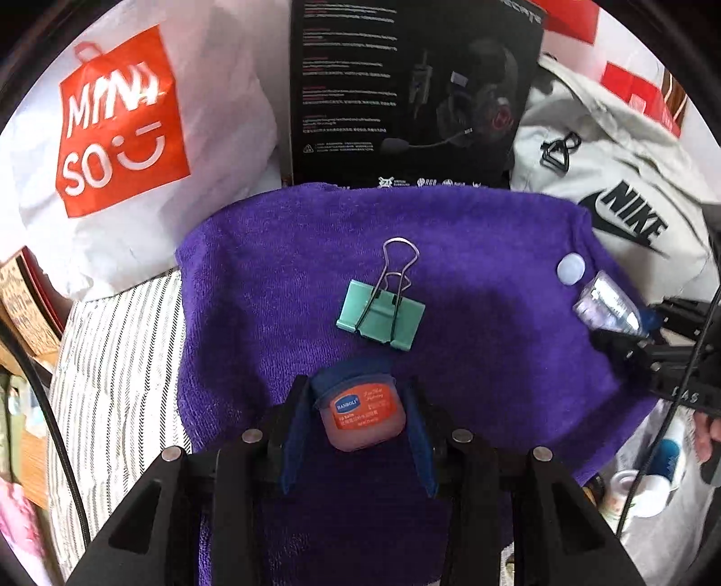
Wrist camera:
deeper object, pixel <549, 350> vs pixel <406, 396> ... pixel <549, 350>
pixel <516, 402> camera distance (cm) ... 12.9
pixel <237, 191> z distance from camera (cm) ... 16.3
